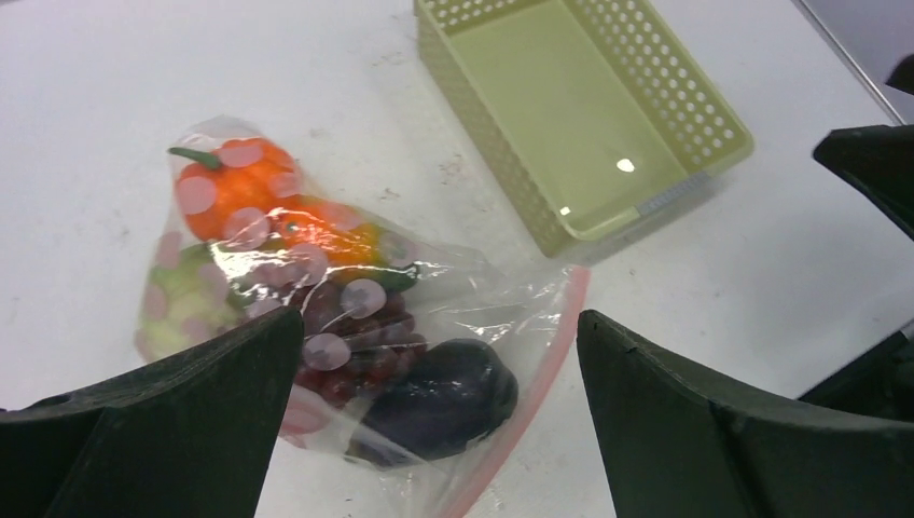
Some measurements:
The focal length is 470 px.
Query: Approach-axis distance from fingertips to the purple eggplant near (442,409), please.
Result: 0.041 m ahead.
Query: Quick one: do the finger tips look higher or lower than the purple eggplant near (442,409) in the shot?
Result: In the shot, the finger tips appear higher than the purple eggplant near (442,409).
